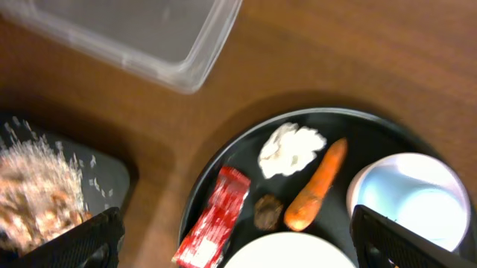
**Question:** need to line up on the white plate @ (288, 249), how much each way
Use mm.
**Answer:** 61 mm right / 187 mm down

**Question:** How far laterally do the gripper fingers have to travel to be aligned with the bowl @ (408, 186) (mm)?
**Answer:** 174 mm right

**Question:** Given the gripper's current pointing direction, how far ahead of the fingertips is the bowl @ (408, 186) (mm)?
**Answer:** 128 mm

**Question:** Is the white plate @ (288, 249) still farther away than 300 mm along the line the tool tip is pointing?
**Answer:** No

**Question:** Given the gripper's current pointing direction, how far ahead of the fingertips is the carrot @ (303, 208) (mm)?
**Answer:** 149 mm

